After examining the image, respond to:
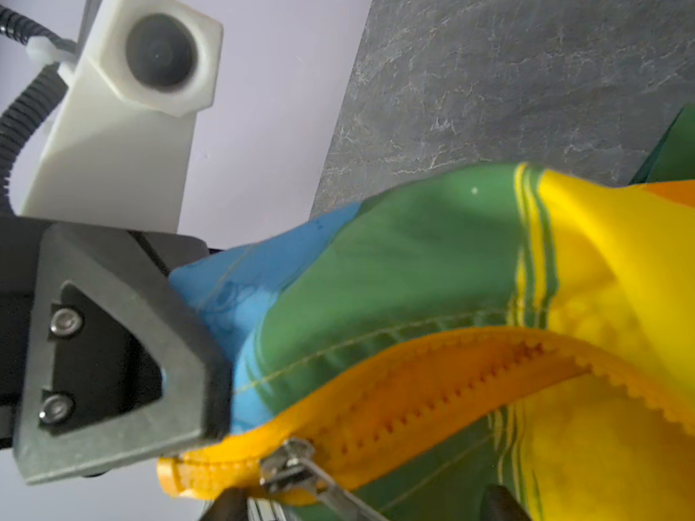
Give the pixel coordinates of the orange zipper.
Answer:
[445, 380]

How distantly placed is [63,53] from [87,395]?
0.353 ft

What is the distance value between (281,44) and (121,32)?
1.491 feet

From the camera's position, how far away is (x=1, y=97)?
465mm

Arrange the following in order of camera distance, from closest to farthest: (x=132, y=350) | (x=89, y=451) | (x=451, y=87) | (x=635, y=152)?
(x=89, y=451) < (x=132, y=350) < (x=635, y=152) < (x=451, y=87)

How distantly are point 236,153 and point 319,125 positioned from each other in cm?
11.1

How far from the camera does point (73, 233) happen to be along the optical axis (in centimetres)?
12.6

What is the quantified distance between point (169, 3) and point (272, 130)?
440 mm

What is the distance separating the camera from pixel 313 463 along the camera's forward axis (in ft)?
0.292

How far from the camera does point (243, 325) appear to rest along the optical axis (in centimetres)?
9.2

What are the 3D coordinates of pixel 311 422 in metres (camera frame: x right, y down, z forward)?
(-0.007, 0.029, 0.089)

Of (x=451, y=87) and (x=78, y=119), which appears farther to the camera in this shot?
(x=451, y=87)

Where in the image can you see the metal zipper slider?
[291,467]

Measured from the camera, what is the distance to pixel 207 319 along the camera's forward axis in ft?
0.335

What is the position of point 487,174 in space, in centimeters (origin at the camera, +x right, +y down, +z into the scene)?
(3.0, -1.7, 9.5)

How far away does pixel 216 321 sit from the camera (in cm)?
10.0

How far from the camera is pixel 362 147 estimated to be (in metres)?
0.477

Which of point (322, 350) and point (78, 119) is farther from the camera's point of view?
point (78, 119)

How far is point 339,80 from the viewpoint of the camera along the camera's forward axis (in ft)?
1.900
